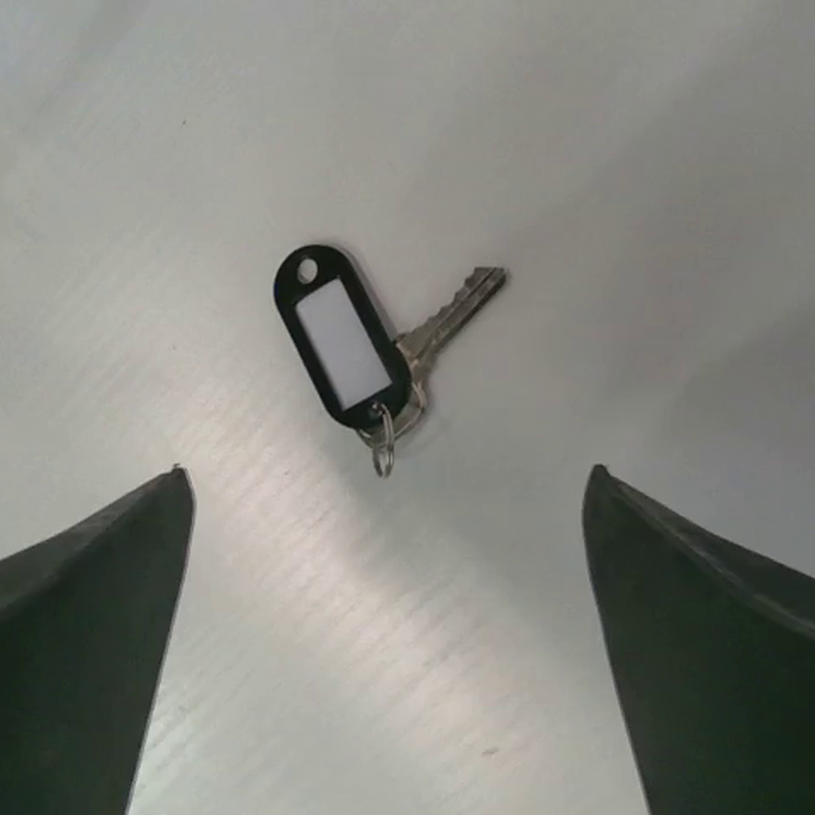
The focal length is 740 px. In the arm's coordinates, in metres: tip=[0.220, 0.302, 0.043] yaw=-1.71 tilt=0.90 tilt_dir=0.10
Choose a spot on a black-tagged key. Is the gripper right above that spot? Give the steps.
Black-tagged key: pixel (359, 372)
Going straight down, the gripper lands at: (423, 472)
Error right in the picture ~ -0.015 m
Error up in the picture ~ 0.024 m
Picture right, in the arm's axes = (cos(yaw), sin(yaw)) = (cos(-1.71), sin(-1.71)) = (-0.139, -0.990)
Picture up, in the arm's axes = (-sin(yaw), cos(yaw)) = (0.990, -0.139)
Move = error right * picture right + error up * picture up = -0.015 * (-0.139, -0.990) + 0.024 * (0.990, -0.139) = (0.026, 0.012) m
Target = tip + move = (0.220, 0.302) + (0.026, 0.012) = (0.246, 0.314) m
Length of the move = sqrt(0.026**2 + 0.012**2) = 0.029 m
Lined up (within 0.02 m)? 0.029 >= 0.02, so no
